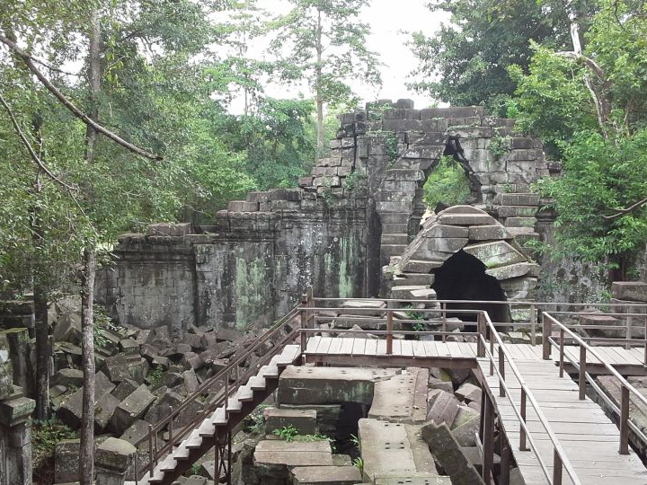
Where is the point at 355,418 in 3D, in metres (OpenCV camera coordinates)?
(0.44, 2.39, 7.97)

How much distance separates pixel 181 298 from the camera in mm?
17208

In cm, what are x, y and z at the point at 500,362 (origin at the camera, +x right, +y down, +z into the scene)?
(204, 138, 670)

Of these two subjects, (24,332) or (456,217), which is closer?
(24,332)

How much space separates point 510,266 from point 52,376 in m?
10.1

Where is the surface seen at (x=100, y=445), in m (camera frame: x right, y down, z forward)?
(-3.47, 3.16, 9.22)

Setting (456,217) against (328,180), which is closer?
(456,217)

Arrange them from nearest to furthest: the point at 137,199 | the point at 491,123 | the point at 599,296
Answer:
the point at 137,199 < the point at 599,296 < the point at 491,123

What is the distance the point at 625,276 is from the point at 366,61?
1689 cm

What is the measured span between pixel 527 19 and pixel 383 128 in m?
9.70

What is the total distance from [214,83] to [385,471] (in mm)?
19027

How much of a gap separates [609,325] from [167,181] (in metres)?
8.50

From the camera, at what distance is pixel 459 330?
10813 millimetres

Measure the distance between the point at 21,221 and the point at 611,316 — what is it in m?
9.01

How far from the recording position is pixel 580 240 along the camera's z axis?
503 inches

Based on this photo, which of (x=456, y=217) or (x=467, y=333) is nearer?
(x=467, y=333)

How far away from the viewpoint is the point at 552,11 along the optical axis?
2058 cm

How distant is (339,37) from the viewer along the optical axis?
2583 centimetres

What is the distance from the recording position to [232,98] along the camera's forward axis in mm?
24324

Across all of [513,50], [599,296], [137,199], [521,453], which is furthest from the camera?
[513,50]

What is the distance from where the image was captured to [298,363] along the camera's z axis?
8.77 meters

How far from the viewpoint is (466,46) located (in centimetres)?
2306

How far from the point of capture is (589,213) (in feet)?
41.4
